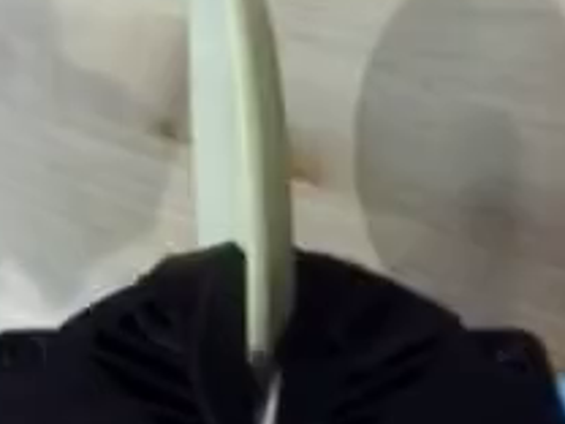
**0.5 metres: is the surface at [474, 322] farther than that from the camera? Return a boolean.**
False

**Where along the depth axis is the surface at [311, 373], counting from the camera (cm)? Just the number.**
14.7

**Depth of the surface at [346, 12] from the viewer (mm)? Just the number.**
344

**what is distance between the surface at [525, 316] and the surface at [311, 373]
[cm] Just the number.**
18.8

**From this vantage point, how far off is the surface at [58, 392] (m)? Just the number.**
0.142

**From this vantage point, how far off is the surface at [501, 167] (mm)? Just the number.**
321

